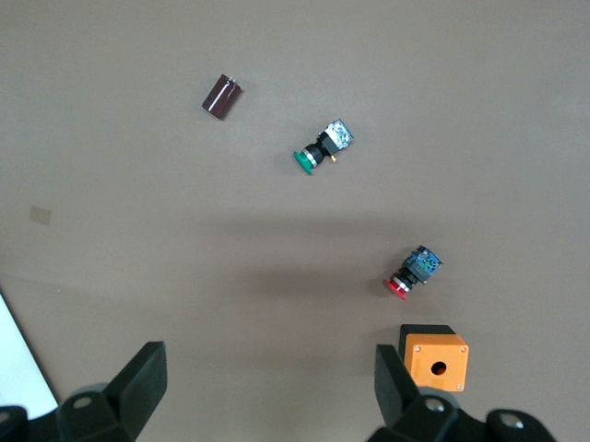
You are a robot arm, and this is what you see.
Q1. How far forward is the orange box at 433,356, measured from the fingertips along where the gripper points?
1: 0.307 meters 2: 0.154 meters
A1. 1

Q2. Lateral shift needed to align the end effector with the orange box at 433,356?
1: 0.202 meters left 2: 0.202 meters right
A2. 2

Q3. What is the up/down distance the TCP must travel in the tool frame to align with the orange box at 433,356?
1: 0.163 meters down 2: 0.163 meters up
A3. 1

